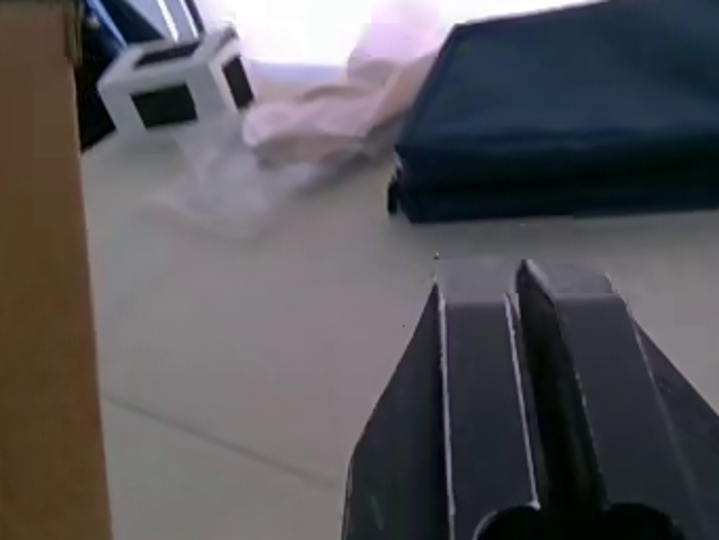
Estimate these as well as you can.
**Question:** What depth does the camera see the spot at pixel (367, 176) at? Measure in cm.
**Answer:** 58.9 cm

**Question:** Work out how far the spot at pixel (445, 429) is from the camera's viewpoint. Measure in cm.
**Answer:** 6.5 cm

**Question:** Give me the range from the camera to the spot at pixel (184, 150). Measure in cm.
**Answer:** 74.1 cm

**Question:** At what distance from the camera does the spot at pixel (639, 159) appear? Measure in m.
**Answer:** 0.422 m

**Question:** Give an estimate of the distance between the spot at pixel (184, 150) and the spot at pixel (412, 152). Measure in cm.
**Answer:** 31.6 cm

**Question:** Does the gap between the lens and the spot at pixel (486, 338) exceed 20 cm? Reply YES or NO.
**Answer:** NO

